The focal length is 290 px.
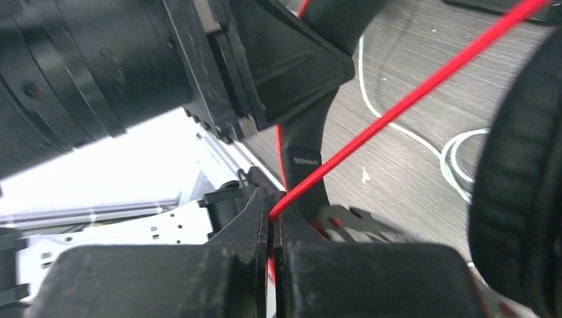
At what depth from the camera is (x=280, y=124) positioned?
0.165 metres

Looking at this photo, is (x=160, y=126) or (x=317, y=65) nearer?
(x=317, y=65)

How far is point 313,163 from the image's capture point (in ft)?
0.558

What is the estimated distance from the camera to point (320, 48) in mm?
156

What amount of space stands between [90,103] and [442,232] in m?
0.345

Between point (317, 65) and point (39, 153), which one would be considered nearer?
point (39, 153)

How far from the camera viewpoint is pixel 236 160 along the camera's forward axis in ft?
1.924

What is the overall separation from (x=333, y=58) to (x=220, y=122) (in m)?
0.082

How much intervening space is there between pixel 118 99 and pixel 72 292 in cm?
10.0

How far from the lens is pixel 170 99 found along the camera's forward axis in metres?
0.125

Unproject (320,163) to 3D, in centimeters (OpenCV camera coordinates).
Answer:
(2.6, 0.0, 17.4)

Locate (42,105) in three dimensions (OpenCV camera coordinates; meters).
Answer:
(-0.085, -0.021, 0.102)

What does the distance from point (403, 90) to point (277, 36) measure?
0.260m

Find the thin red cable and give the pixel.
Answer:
(411, 99)

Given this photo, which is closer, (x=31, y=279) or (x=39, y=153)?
(x=39, y=153)

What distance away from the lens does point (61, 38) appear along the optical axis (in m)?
0.101

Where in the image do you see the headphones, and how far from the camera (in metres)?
[273,215], 0.108 metres

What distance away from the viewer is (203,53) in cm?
11.3

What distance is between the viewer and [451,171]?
0.310m
